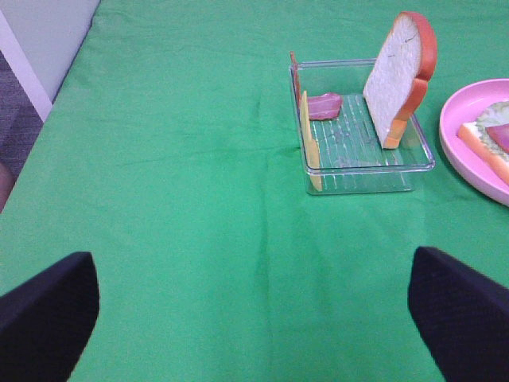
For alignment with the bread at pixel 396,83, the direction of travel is right.
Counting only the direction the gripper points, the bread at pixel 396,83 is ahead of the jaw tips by 34.9 cm.
